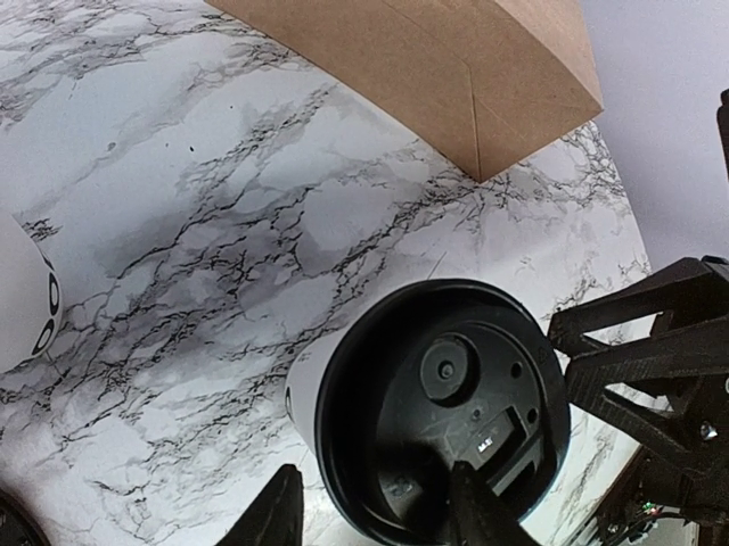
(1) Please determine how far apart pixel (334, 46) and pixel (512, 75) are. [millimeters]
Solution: 117 mm
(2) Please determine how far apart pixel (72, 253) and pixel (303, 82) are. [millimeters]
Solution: 180 mm
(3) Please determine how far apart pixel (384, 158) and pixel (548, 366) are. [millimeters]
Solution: 184 mm
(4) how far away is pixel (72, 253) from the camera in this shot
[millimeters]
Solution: 159 mm
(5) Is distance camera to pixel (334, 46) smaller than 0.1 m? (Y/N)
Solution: N
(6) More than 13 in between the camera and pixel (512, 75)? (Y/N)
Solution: N
